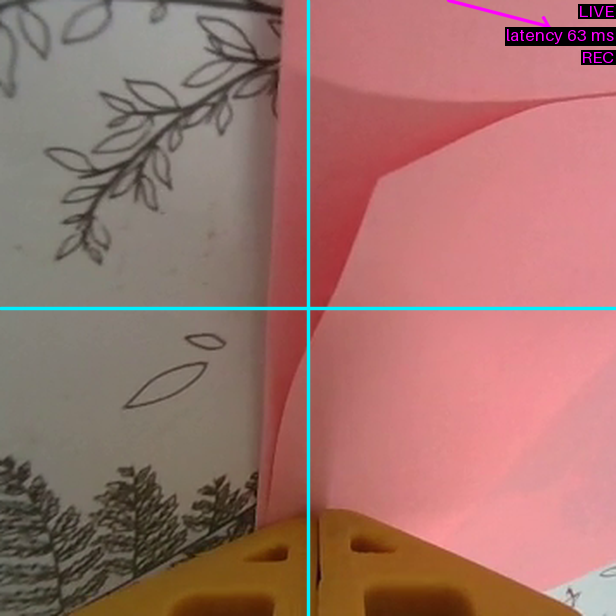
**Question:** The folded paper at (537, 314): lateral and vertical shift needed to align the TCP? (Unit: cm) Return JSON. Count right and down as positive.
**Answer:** {"right_cm": 3.0, "down_cm": -2.9}

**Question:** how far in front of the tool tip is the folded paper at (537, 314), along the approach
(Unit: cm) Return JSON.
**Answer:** {"answer_cm": 1.4}

